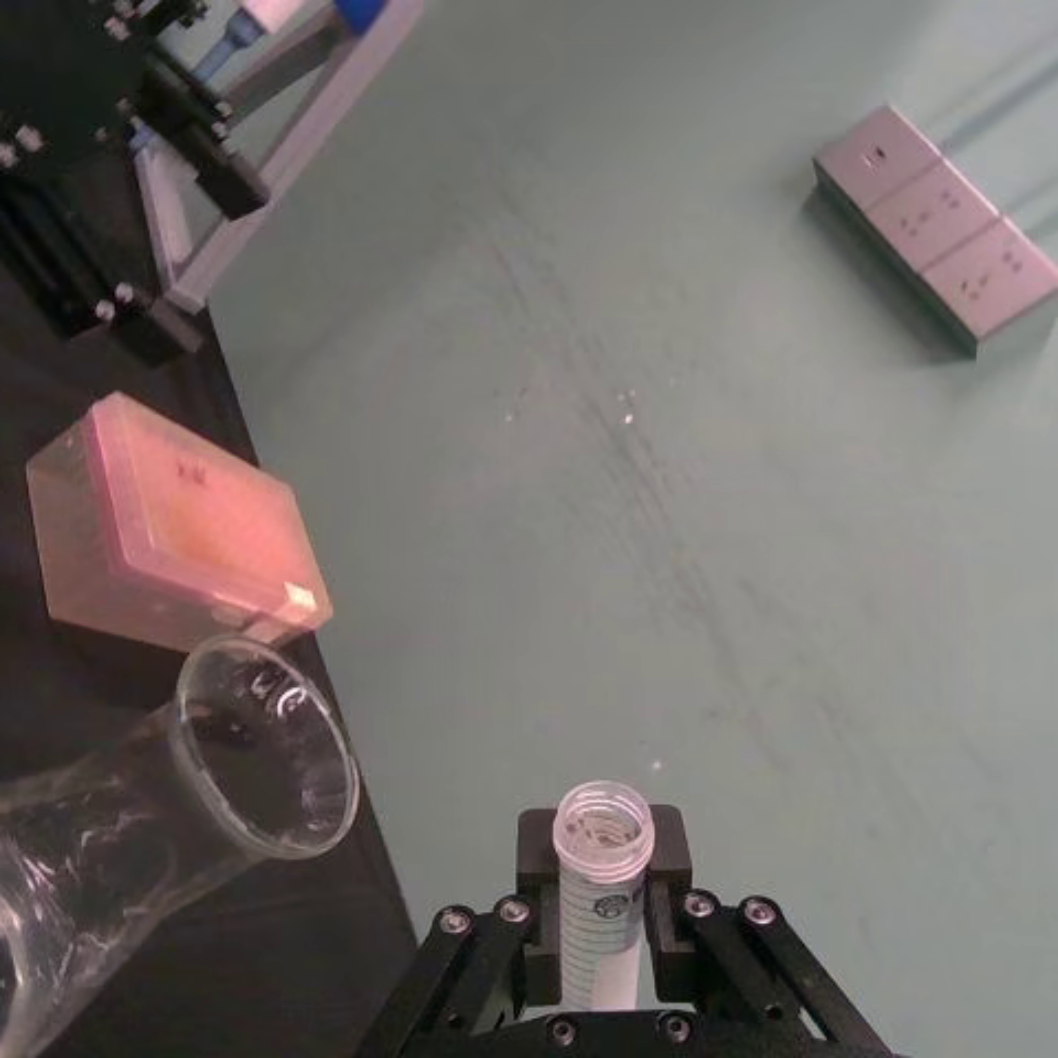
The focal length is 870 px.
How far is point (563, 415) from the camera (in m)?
0.88
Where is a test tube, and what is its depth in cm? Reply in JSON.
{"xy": [605, 816], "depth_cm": 15.0}
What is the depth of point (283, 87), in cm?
57.5
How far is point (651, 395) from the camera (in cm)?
85.3
